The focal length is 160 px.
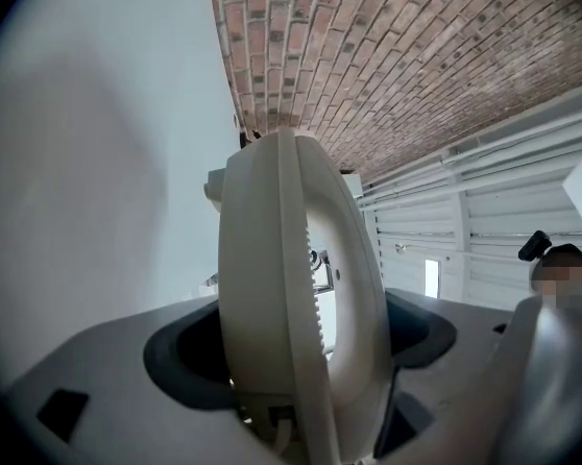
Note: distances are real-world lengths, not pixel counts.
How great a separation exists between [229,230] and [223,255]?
0.012 m

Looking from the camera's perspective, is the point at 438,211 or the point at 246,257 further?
the point at 438,211

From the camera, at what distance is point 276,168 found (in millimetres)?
79

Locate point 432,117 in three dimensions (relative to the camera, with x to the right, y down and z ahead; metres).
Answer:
(0.852, -0.685, 0.588)

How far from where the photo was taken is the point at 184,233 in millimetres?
195

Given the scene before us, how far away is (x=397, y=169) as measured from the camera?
1679 mm

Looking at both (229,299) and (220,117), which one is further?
(220,117)

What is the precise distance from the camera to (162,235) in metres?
0.147

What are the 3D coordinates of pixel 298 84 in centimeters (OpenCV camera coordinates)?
(2.0, -56.9, 46.0)

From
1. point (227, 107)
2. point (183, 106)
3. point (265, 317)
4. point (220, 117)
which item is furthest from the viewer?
point (227, 107)

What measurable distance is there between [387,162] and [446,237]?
1.237 metres

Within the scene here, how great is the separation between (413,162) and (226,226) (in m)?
2.137

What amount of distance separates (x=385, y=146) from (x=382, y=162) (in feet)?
1.390

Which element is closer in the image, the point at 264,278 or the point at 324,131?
the point at 264,278

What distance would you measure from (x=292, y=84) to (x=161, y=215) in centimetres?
64.8

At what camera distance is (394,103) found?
537 millimetres

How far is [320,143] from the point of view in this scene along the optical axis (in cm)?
98.0

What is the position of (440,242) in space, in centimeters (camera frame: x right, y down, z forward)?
(193.0, 17.9, 155.6)

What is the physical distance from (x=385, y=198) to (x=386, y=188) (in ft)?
0.586

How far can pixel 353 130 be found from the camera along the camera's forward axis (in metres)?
0.821

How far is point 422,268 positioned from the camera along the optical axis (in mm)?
1931

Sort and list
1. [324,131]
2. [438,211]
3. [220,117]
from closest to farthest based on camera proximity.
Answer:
1. [220,117]
2. [324,131]
3. [438,211]

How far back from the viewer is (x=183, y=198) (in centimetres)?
19.7
